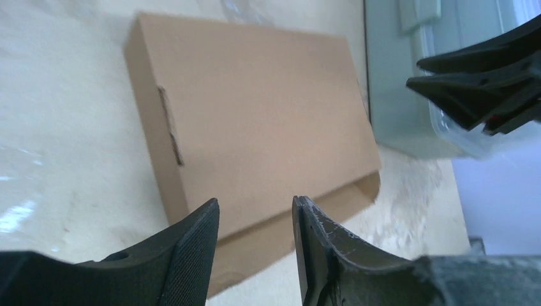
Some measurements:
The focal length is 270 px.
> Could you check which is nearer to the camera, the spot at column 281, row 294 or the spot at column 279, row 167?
the spot at column 279, row 167
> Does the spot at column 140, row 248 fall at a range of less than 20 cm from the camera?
yes
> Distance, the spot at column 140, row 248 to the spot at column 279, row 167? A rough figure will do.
about 18 cm
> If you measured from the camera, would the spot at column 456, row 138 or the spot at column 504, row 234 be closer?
the spot at column 456, row 138
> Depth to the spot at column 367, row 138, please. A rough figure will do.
about 35 cm
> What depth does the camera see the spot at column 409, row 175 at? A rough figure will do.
about 53 cm
